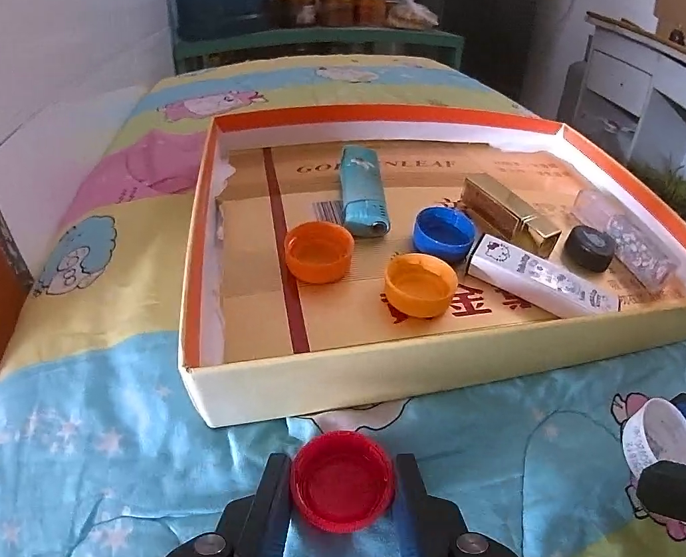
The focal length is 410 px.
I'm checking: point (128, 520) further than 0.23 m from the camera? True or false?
False
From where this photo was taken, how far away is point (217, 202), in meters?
Around 0.221 m
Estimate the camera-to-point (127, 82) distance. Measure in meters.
Around 0.458 m
